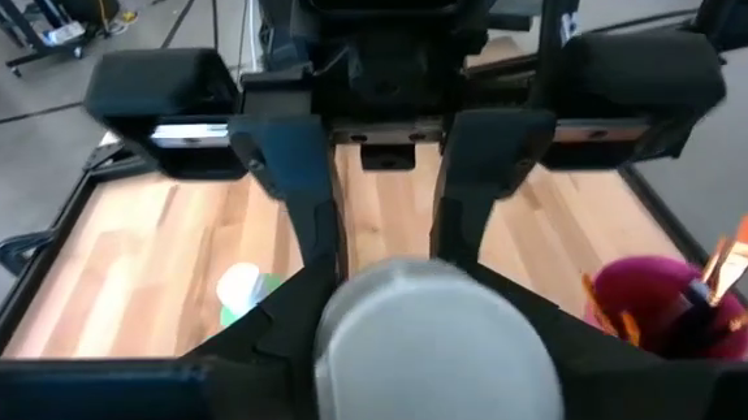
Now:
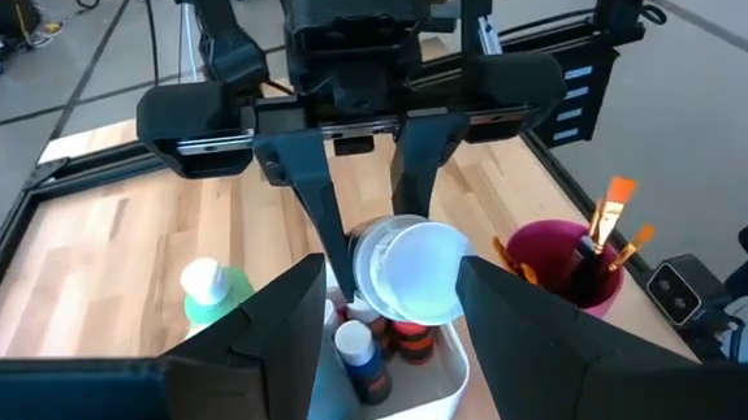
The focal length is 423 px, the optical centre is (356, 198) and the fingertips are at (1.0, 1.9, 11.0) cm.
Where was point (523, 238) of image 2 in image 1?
[614, 275]
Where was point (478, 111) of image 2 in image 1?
[568, 119]
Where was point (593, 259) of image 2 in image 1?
[707, 310]
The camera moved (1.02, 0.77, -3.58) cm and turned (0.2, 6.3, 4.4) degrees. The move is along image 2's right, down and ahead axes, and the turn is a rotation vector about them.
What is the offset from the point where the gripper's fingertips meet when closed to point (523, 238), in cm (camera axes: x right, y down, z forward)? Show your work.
In image 1: (614, 275)
Lens distortion: small
Corrected for the turn = (614, 275) rotated by (-0.2, -6.3, -4.4) degrees = (559, 255)
Disparity in x = 559 - 523 = 36 px
Pixels from centre = 559 - 356 = 203 px
Depth = (focal length * move right - pixels from centre * move ahead) / disparity = (423 * 1.02 - 203 * (-3.58)) / 36 = (431.46 - (-726.74)) / 36 = 1158.2 / 36 = 32.2 cm
Right of the camera = (x - centre x) * depth / focal length = (523 - 356) * 32.2 / 423 = 12.7 cm
Down from the camera = (y - centre y) * depth / focal length = (238 - 198) * 32.2 / 423 = 3.0 cm
From the fingertips = (right, down, depth) - fingertips = (12.7, 3.0, 32.2) - (1.0, 1.9, 11.0) = (11.7, 1.1, 21.2) cm
Would closing now pinch that exact spot? no
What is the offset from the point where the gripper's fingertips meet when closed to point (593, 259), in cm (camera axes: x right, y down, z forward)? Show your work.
In image 1: (707, 310)
Lens distortion: small
Corrected for the turn = (707, 310) rotated by (-0.2, -6.3, -4.4) degrees = (642, 279)
Disparity in x = 642 - 593 = 49 px
Pixels from centre = 642 - 356 = 286 px
Depth = (focal length * move right - pixels from centre * move ahead) / disparity = (423 * 1.02 - 286 * (-3.58)) / 49 = (431.46 - (-1023.88)) / 49 = 1455.34 / 49 = 29.7 cm
Right of the camera ~ 16.9 cm
Down from the camera ~ 4.3 cm
From the fingertips = (right, down, depth) - fingertips = (16.9, 4.3, 29.7) - (1.0, 1.9, 11.0) = (15.9, 2.4, 18.7) cm
Would closing now pinch that exact spot? no
